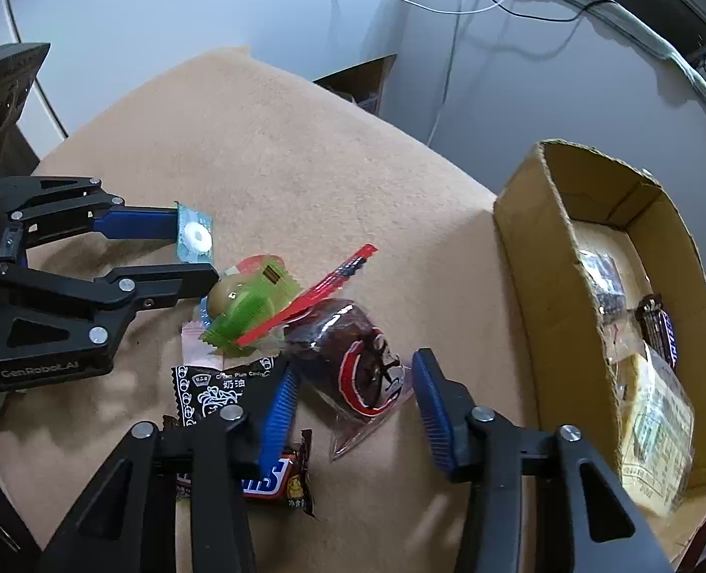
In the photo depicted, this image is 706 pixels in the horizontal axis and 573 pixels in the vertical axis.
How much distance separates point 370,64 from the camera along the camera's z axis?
0.563m

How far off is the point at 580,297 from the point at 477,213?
0.097 m

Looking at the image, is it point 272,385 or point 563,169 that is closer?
point 272,385

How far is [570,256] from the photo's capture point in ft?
0.332

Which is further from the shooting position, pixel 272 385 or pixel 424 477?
pixel 424 477

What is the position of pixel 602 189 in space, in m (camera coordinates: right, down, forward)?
(0.178, -0.067, 0.157)

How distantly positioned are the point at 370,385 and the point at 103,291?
109 millimetres

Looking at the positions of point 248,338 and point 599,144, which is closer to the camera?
point 248,338

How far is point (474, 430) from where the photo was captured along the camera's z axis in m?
0.071

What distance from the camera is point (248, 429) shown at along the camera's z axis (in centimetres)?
7.2

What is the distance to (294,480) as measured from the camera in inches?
3.87

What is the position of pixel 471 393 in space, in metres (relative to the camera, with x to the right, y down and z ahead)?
(0.057, 0.052, 0.134)

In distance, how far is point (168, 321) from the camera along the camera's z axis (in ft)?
0.445

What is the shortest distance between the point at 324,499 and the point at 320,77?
57.3 centimetres

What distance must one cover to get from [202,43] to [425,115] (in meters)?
0.500

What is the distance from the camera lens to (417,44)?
1.555 ft

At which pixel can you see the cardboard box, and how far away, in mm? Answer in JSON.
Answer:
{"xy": [571, 281], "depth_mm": 102}

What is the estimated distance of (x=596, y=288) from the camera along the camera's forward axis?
11.8 cm
